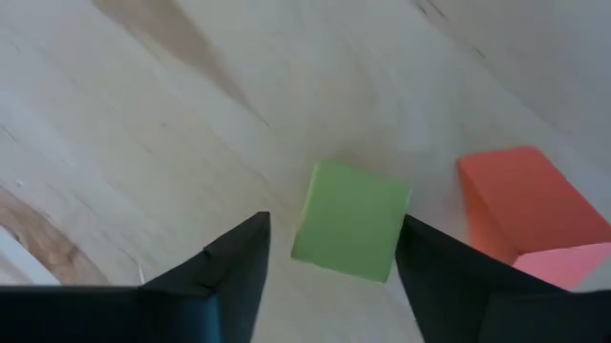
Q: Please work out how wide the light green cube is. Say it as you would aloud.
A: Three centimetres
Q: How far is the red block from where the picture was taken? Say it as you would aloud.
A: Ten centimetres
Q: Please compute the straight-line distance between the light green cube at (350, 221) and the red block at (530, 206). Say it as you would aloud.
A: Six centimetres
